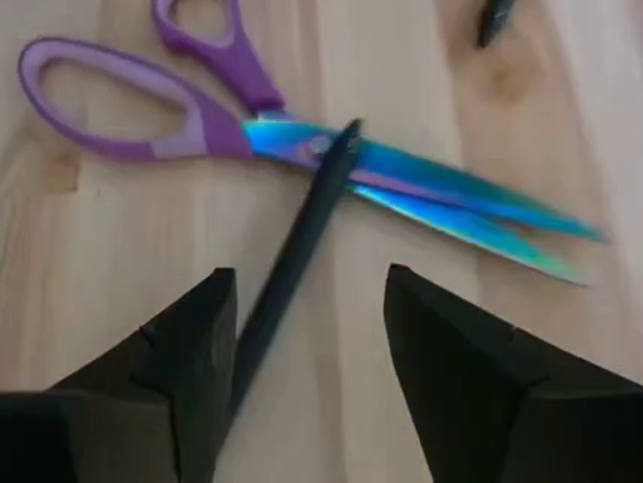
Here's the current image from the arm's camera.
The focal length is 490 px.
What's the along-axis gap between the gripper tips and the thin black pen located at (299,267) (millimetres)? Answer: 41mm
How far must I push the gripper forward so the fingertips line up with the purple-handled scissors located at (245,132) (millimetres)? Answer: 72mm
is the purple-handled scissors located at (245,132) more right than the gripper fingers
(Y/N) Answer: N
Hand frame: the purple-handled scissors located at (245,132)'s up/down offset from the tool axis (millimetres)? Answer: 22mm up
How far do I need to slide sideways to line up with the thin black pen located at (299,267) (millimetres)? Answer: 3mm to the left
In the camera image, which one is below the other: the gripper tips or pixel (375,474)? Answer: pixel (375,474)
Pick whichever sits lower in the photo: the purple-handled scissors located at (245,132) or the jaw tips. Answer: the jaw tips
